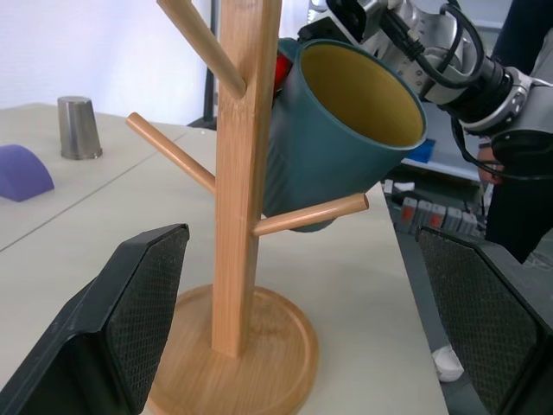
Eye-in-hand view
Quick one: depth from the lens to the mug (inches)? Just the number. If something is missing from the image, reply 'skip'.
6.2
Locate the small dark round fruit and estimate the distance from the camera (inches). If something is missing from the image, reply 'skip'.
skip
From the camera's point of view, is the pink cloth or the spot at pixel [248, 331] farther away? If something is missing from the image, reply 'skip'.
skip
